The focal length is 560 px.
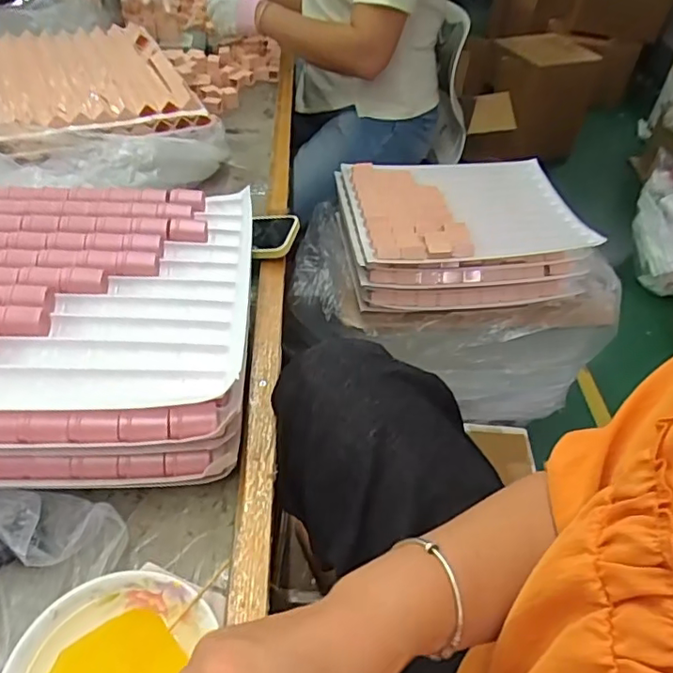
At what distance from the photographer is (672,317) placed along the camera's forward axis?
178.0cm

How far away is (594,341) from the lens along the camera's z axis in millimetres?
1076

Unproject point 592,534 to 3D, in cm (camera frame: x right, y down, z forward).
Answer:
(11.6, 9.0, 25.5)

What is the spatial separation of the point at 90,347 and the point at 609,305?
89.4 cm

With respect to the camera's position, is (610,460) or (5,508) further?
(5,508)

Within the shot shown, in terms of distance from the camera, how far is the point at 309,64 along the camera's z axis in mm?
1181

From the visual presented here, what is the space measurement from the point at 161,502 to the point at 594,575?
346mm

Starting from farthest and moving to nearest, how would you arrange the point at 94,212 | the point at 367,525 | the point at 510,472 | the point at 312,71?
the point at 312,71, the point at 510,472, the point at 94,212, the point at 367,525

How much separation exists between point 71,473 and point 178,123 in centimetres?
55.0

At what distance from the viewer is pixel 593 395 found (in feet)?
5.54

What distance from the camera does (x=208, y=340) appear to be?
45.5 centimetres

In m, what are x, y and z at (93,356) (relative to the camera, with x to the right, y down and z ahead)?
(-0.184, 0.015, 0.424)

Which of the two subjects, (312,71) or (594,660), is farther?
(312,71)

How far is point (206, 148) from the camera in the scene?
2.612ft

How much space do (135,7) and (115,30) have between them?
376mm

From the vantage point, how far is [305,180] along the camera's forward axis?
1188 millimetres

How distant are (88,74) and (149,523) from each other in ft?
2.22

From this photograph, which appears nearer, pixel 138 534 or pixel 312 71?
pixel 138 534

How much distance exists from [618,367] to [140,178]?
4.995 feet

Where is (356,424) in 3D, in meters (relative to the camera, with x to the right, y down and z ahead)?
(0.016, 0.071, 0.452)

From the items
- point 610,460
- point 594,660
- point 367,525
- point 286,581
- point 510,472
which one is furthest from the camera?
point 510,472

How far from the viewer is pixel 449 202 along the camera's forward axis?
1019mm

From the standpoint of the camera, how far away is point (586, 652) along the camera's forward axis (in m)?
0.24
